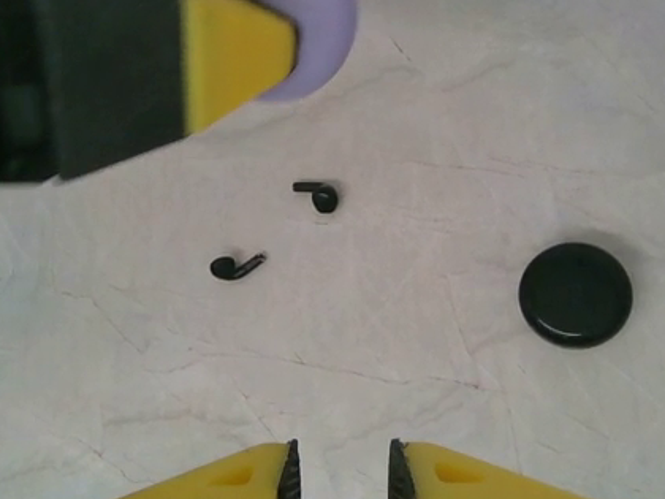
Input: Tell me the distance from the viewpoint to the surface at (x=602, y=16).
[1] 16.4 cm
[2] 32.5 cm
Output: 2
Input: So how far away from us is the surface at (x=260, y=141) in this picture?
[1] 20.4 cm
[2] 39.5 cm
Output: 2
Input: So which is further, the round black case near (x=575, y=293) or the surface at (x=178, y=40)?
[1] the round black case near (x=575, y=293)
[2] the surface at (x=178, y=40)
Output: 1
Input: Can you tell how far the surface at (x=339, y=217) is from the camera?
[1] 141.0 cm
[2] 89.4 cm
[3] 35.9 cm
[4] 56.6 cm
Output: 3
